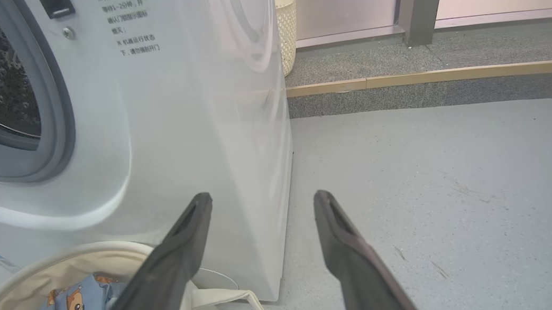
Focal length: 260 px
Between the cream perforated hamper near column 286, row 26 and the washing machine near column 179, row 104, the object deeper in the scene is the cream perforated hamper.
The nearer to the camera, of the grey gasket near column 57, row 104 and the basket near column 5, row 289, is the grey gasket.
In this image, point column 504, row 274 is behind point column 69, row 261 by roughly 9.0 centimetres.
By my estimate, point column 169, row 204 is 28.3 centimetres from the camera.
The range from the camera to point column 272, row 242 is 39.8 centimetres.
Given point column 230, row 109 and point column 521, row 172, the farther one from the lens is point column 521, row 172.
